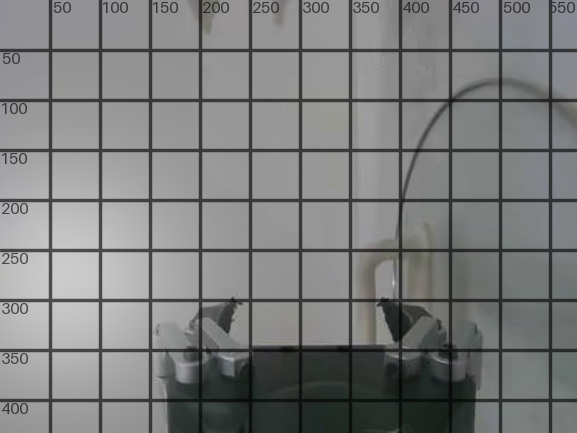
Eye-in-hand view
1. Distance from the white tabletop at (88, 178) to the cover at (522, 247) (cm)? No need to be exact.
about 57 cm
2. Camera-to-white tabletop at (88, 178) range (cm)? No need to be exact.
about 58 cm
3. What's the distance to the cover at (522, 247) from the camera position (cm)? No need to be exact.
about 20 cm
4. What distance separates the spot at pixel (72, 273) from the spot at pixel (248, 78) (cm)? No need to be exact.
about 40 cm
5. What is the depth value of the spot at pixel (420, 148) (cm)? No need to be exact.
about 35 cm
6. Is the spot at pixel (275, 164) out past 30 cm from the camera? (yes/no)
yes
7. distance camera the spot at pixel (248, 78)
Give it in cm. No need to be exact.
about 61 cm
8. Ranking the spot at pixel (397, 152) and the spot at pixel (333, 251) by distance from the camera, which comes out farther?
the spot at pixel (333, 251)
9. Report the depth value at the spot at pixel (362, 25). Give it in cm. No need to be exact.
about 56 cm
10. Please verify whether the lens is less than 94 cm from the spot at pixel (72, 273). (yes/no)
yes
